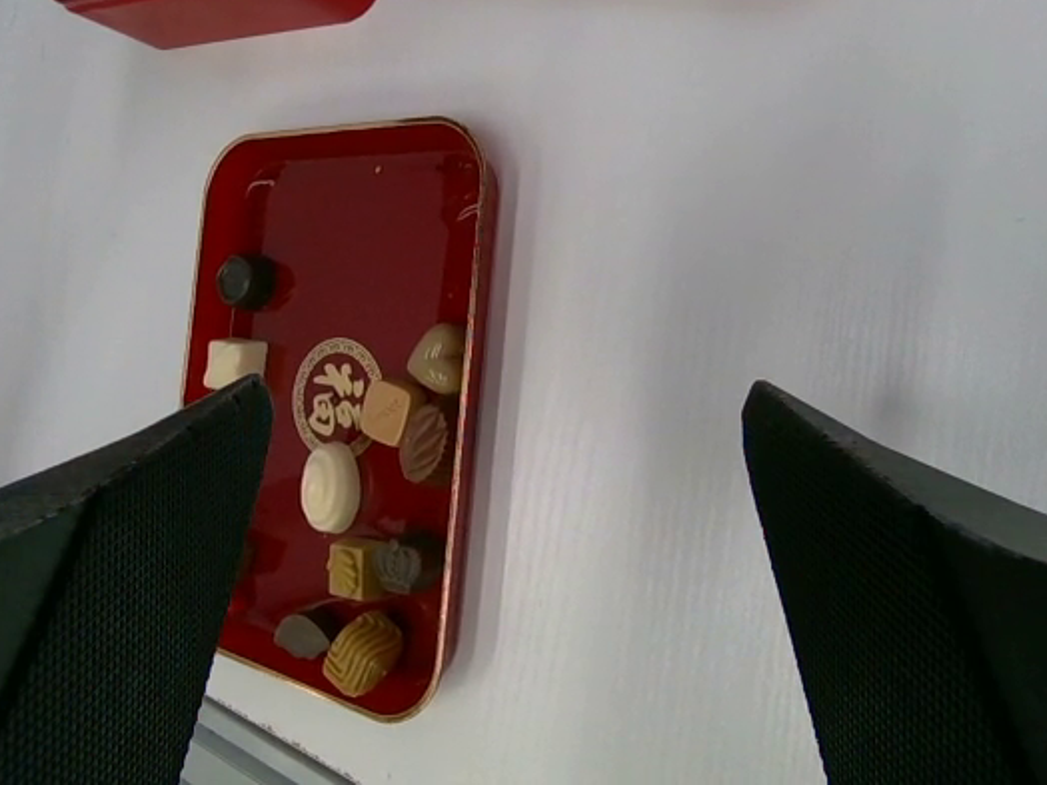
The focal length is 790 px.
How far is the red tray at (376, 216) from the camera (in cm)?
33.4
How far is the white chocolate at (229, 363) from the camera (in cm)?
38.1
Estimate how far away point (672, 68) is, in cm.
28.7
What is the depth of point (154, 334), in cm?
42.7
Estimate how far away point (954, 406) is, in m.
0.230
